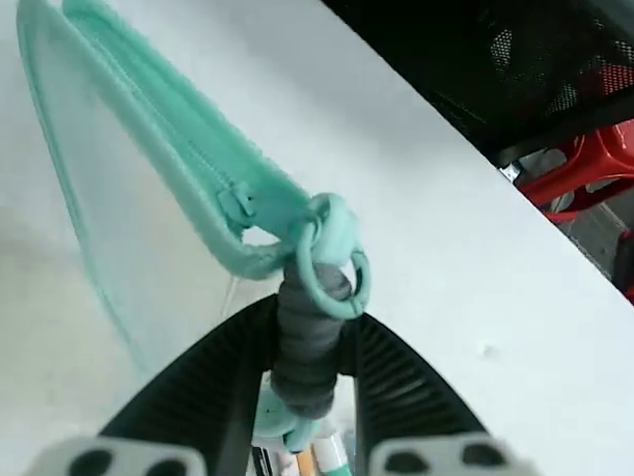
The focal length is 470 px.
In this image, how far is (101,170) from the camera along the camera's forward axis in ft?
1.019

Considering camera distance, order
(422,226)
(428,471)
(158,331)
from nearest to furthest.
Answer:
(428,471)
(158,331)
(422,226)

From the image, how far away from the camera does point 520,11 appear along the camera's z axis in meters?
0.439

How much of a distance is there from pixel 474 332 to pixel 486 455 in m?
0.347

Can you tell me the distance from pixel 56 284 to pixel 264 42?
26.8cm

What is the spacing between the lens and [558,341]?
43.3cm

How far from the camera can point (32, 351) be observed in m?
0.279

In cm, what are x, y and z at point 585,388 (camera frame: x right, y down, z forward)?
(24.8, 13.9, 42.8)

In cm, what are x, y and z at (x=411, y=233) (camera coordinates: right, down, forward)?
(8.3, -0.4, 41.2)

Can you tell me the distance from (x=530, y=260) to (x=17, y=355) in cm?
42.3

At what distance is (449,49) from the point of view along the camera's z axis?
51.1cm

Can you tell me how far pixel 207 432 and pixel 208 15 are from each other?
1.336 feet

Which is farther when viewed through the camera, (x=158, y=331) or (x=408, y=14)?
(x=408, y=14)

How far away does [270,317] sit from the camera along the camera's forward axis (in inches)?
4.97

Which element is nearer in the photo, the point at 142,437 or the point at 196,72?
the point at 142,437

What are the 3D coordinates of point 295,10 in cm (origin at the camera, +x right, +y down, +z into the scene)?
(-2.1, -21.6, 44.8)

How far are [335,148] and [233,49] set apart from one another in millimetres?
123

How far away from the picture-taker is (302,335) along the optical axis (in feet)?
0.390

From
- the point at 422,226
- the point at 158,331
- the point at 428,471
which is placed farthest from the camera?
the point at 422,226

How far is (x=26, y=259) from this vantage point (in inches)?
11.48

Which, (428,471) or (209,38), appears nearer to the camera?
(428,471)

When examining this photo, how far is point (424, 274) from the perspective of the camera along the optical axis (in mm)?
403

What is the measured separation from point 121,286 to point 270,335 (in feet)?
0.696
